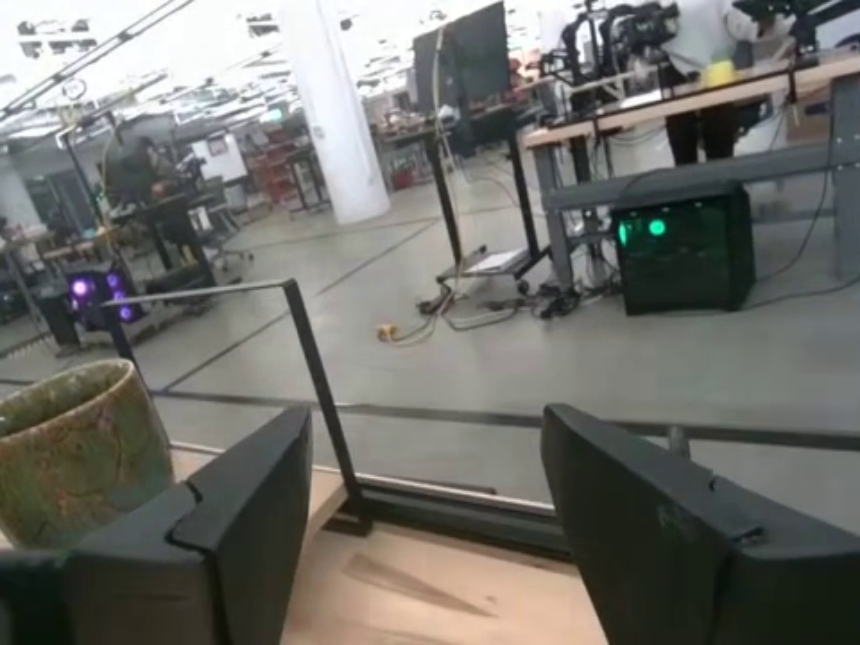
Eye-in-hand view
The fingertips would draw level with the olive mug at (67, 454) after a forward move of 15.6cm.
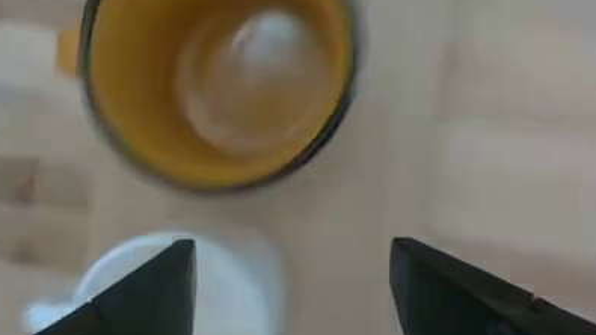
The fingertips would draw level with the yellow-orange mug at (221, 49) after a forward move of 20.2cm.
